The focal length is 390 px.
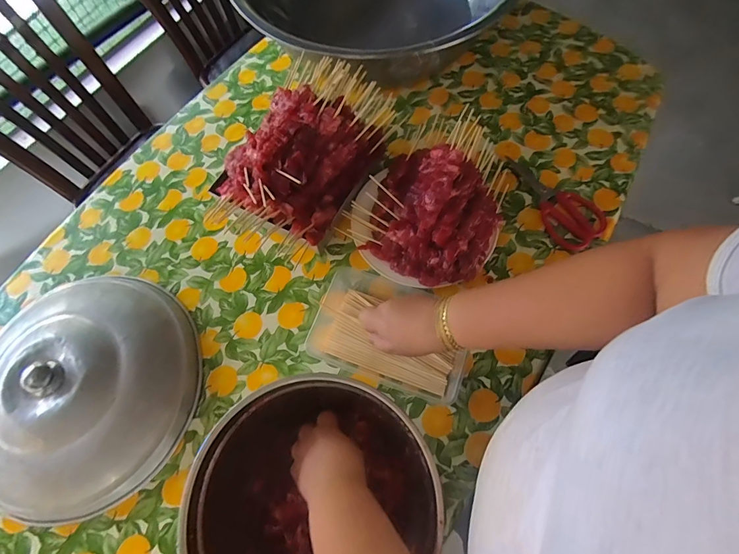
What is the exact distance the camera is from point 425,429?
1.878ft

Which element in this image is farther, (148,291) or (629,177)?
(629,177)

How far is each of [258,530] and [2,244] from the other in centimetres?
125.1

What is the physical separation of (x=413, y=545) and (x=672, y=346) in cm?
38.4

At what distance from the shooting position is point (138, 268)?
696 millimetres

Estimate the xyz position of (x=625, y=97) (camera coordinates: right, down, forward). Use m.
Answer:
(0.534, -0.376, 0.810)

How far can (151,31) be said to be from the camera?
1307 mm

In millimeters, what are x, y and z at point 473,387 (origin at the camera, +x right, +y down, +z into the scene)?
(159, 168, 593)

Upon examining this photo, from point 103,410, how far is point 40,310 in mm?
219

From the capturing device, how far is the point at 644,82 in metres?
0.815

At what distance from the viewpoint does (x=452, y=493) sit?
539 mm

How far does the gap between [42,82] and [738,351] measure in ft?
4.601

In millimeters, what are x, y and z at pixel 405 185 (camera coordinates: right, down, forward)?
(60, -154, 652)

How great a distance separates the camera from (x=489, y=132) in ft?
2.579

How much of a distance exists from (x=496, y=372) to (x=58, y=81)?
4.217ft

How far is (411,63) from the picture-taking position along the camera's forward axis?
0.666m

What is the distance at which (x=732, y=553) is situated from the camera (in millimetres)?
136

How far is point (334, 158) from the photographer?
0.639 metres

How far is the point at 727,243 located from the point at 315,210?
51.1cm

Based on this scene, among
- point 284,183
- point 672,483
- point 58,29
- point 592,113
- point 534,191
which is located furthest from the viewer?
point 58,29

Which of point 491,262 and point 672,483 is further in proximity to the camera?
point 491,262

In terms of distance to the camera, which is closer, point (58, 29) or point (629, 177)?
point (629, 177)

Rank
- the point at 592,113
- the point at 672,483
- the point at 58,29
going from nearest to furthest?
the point at 672,483, the point at 592,113, the point at 58,29
